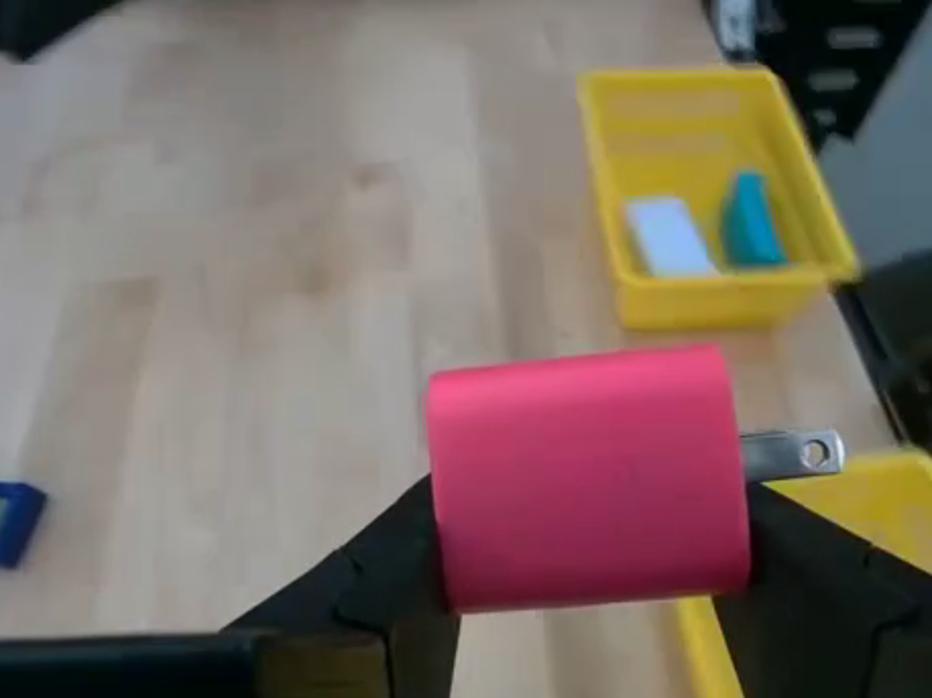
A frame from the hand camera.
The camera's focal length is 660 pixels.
What's the z-distance of the pink-red charger block from the camera, in metres?
Answer:
Roughly 0.083 m.
teleop here, will the pink-red charger block fit between the pads at 0.089 m open? True or false?
Answer:
True
